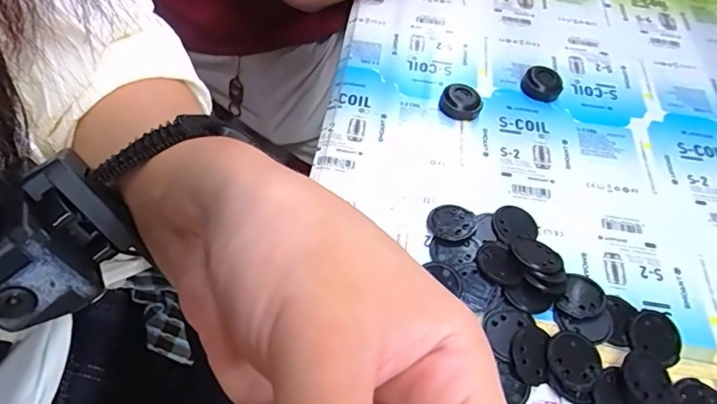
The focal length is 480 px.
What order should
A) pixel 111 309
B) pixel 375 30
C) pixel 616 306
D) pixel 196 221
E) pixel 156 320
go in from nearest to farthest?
pixel 196 221 → pixel 616 306 → pixel 111 309 → pixel 156 320 → pixel 375 30

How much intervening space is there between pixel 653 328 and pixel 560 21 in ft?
0.943

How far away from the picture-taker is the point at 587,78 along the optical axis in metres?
0.392

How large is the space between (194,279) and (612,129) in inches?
13.55

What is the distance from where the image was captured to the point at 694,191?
33.5cm

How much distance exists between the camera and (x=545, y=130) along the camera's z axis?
1.171ft

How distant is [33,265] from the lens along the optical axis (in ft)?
0.450

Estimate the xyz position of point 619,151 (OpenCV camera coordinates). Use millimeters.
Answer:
(194, -38, 353)

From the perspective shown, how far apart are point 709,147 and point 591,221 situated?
0.438 ft

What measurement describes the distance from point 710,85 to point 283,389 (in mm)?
457

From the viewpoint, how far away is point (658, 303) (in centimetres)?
28.3

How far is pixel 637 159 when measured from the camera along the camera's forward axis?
34.9 centimetres

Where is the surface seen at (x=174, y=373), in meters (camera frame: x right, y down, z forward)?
(-0.131, 0.122, 0.339)

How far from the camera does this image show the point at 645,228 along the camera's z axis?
313 millimetres

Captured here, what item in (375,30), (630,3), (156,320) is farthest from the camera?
(630,3)

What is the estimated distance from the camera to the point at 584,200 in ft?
1.060

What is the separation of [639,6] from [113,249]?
506 mm

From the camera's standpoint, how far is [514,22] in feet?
1.406

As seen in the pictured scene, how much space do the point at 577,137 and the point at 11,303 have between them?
1.148 ft

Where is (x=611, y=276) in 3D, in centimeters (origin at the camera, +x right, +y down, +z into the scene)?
(15.6, 4.5, 29.2)

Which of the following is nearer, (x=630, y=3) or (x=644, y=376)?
(x=644, y=376)

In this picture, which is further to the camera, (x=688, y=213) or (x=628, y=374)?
(x=688, y=213)

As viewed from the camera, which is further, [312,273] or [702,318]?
[702,318]
